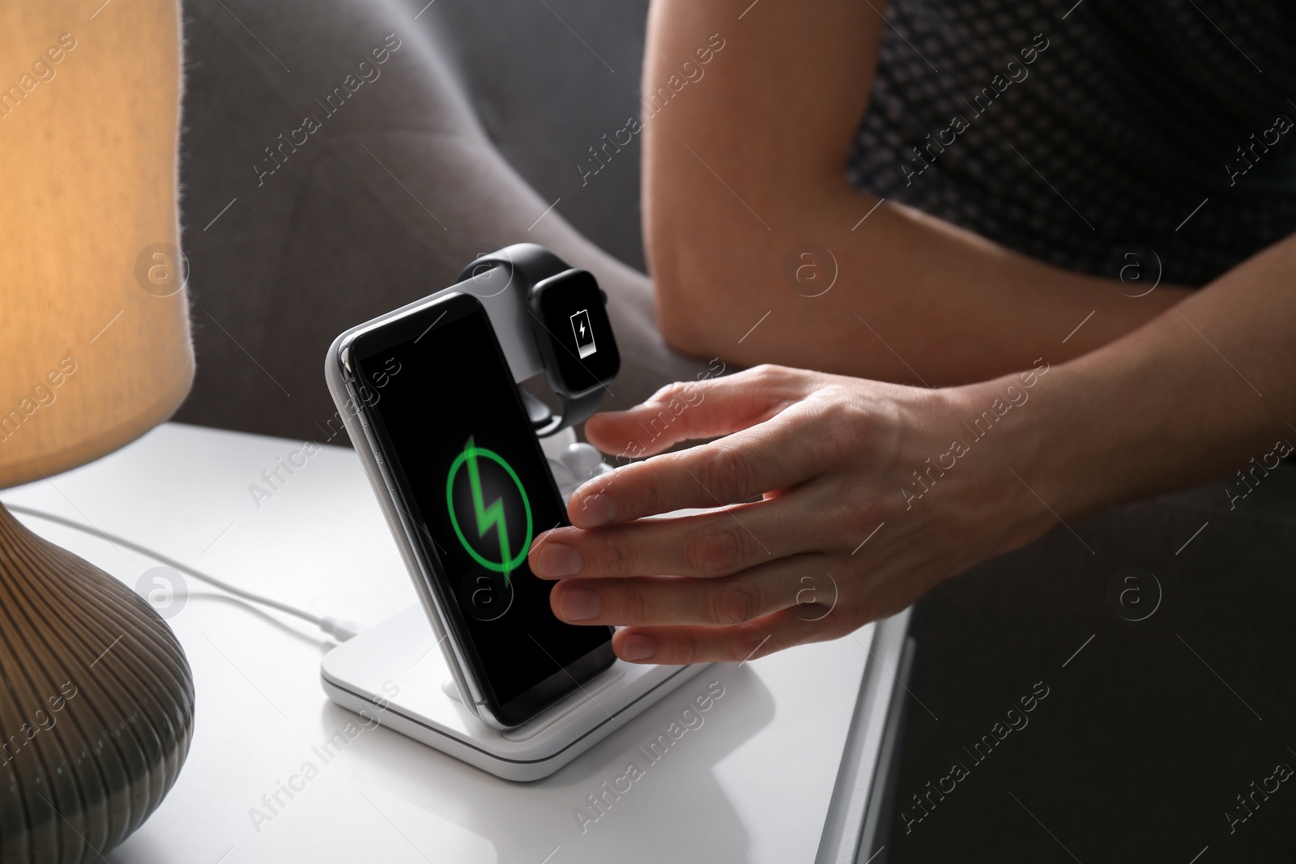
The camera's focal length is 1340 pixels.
Given the smartphone and the spot at pixel (264, 580), the farther one from the lens is the spot at pixel (264, 580).
From the viewpoint of this photo, the spot at pixel (637, 701) is 452 millimeters away.
The z-distance from the camera to the smartwatch is 454 millimeters.
The smartphone at (464, 501) lies at a distance from the watch band at (531, 274) of about 82 millimeters.
Measured from the camera, the spot at pixel (462, 339) is 435 millimeters away.
The camera sees the wireless charging stand at (437, 708) at a depth of 440 millimeters.
Relative to the camera, the watch band sits at a depth of 454 millimeters.
